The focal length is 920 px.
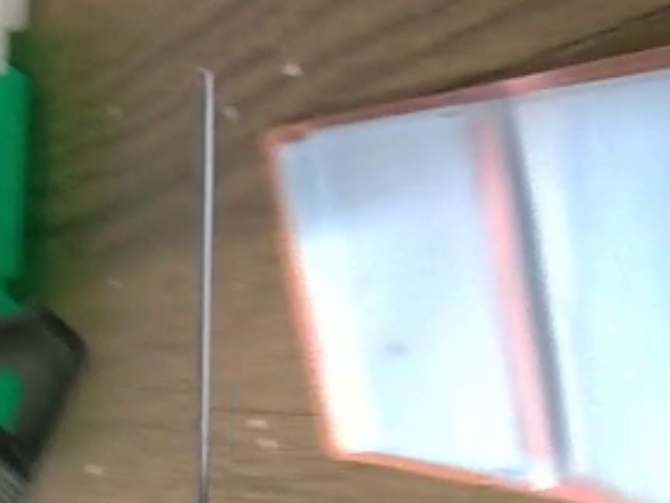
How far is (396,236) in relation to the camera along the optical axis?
0.809ft

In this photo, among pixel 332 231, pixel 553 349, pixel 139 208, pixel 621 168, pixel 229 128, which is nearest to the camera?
pixel 621 168

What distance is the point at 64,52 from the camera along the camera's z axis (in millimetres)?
362

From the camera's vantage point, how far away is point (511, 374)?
232 millimetres

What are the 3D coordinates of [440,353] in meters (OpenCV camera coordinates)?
(0.027, 0.027, 0.247)

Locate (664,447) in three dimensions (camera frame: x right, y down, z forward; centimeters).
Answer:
(6.9, 4.2, 20.8)

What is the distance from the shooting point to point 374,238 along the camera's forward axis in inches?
9.90

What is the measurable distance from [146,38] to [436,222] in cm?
14.1

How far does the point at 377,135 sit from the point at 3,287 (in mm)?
237

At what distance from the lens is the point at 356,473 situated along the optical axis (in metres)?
0.295

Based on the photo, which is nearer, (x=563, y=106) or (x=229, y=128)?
(x=563, y=106)

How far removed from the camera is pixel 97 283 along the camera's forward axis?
38.4 centimetres

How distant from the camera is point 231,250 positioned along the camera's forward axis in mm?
314

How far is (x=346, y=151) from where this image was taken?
0.249 metres

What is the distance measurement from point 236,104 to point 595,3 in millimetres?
124

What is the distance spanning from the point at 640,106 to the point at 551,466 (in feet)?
0.300

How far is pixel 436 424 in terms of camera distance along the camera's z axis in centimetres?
25.4

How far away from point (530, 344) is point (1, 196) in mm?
252

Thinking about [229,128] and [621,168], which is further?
[229,128]

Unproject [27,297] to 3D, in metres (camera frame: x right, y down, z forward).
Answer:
(-0.151, 0.022, 0.435)

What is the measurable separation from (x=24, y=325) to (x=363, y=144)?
0.353 feet

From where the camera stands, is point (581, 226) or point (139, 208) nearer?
point (581, 226)

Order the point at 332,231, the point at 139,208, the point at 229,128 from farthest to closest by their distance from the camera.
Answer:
1. the point at 139,208
2. the point at 229,128
3. the point at 332,231
